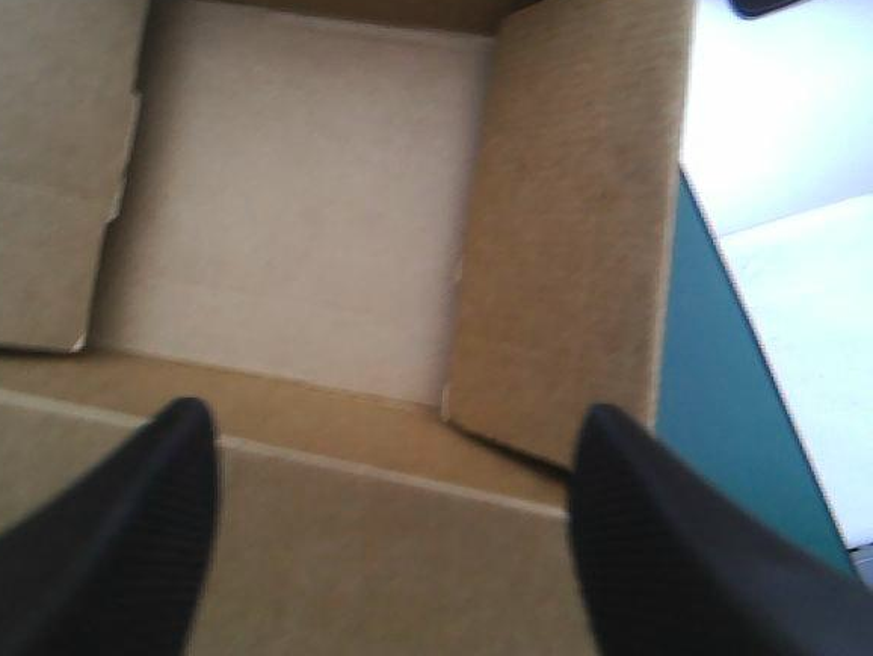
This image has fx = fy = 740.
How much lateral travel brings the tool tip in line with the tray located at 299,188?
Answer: 1.7 in to the left to line up with the tray located at 299,188.
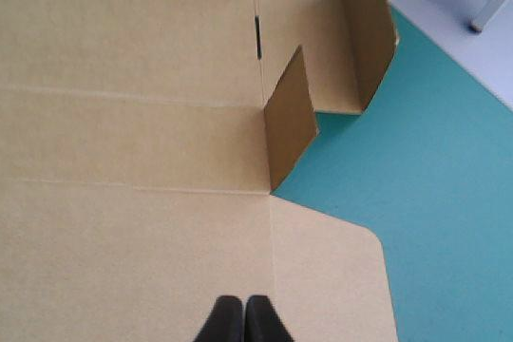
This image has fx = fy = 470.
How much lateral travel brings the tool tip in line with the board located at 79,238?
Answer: 4.9 in to the left to line up with the board located at 79,238.
